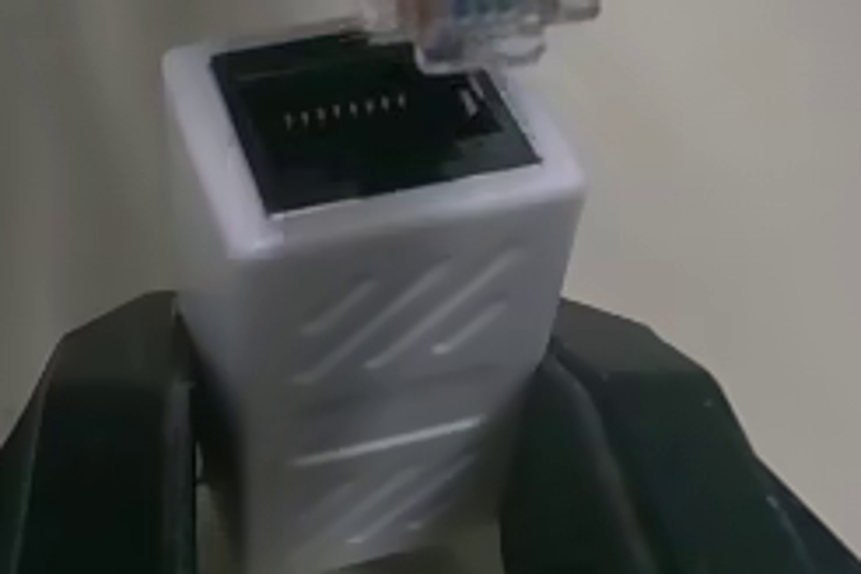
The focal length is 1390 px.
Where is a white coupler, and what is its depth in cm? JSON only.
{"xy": [369, 295], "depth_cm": 7.8}
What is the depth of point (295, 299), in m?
0.077
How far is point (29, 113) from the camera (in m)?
0.138
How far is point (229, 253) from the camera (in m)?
0.075
